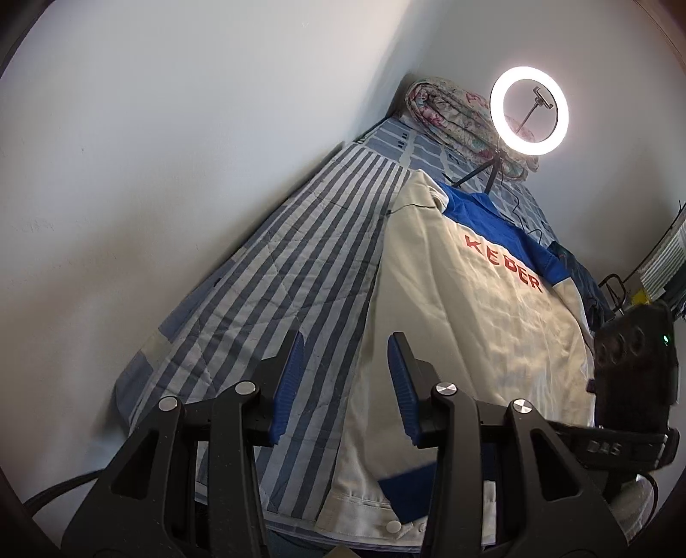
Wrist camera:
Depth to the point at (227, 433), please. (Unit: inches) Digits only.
2.2
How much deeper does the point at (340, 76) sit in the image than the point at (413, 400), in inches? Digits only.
12.0
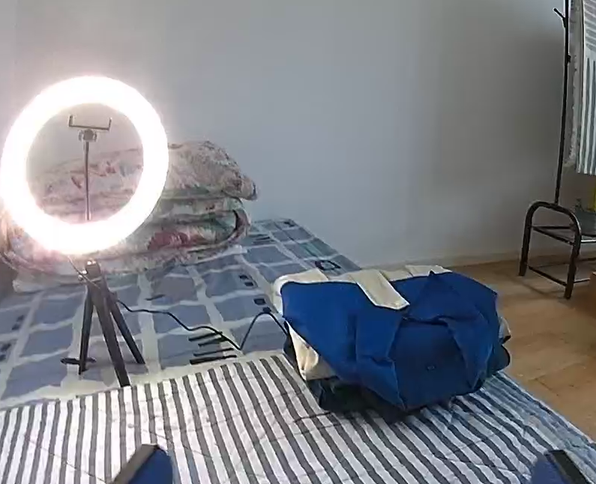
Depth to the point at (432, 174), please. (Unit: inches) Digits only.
77.6
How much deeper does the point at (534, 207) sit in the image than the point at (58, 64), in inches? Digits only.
19.8
